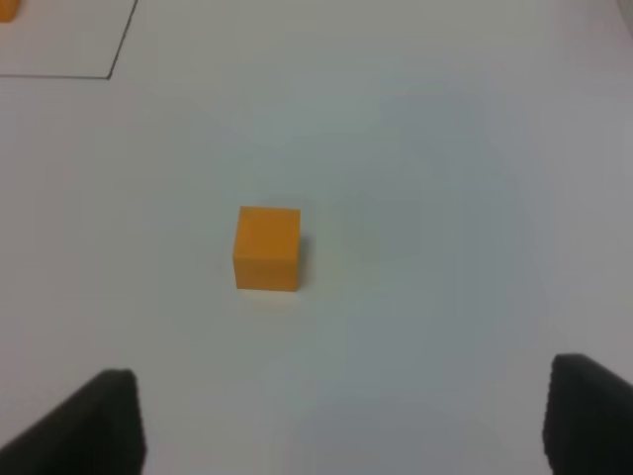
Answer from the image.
1. Tell me how far the end effector's fingertips are from the orange cube.
1) 10.3 in
2) 18.1 in
1)
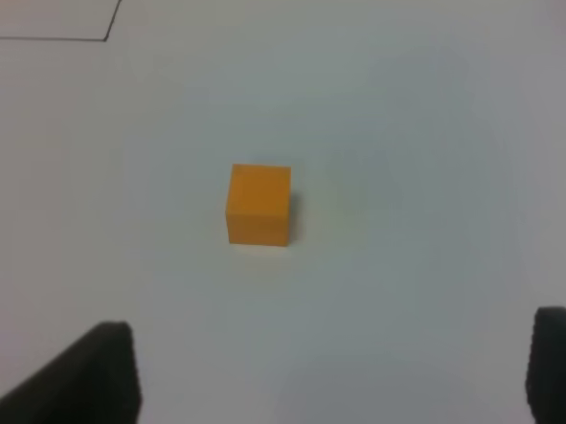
2. Tell me how far the end effector's fingertips are from the orange cube.
1) 5.2 in
2) 10.3 in
3) 2.7 in
4) 20.2 in
2)
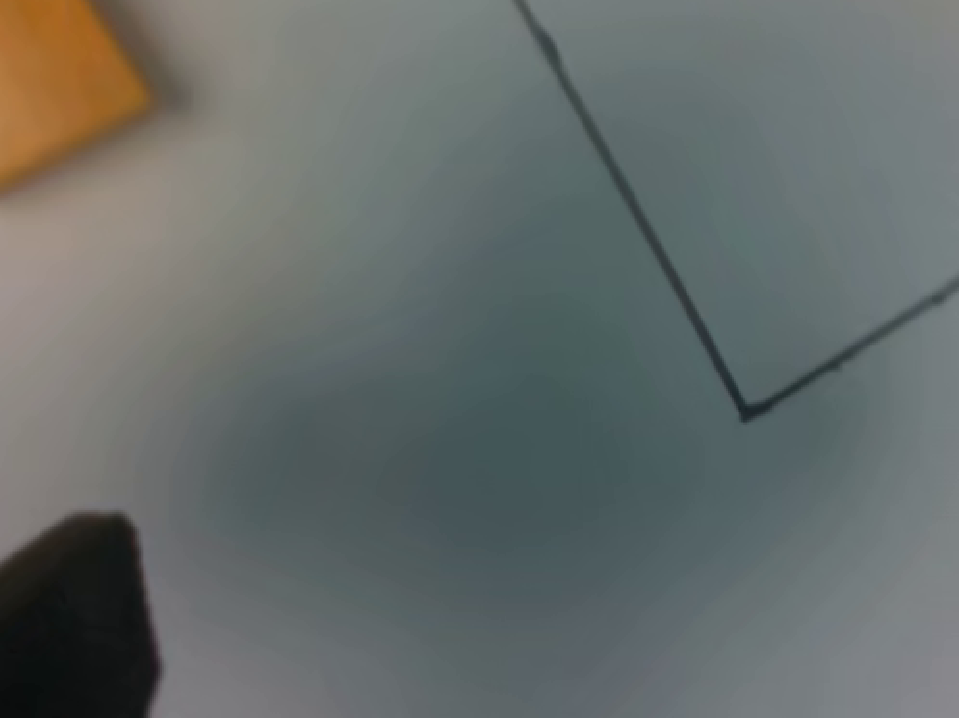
3. Tell me how far the end effector's fingertips are from the orange cube at (22, 35).
1) 5.1 in
2) 3.1 in
1)
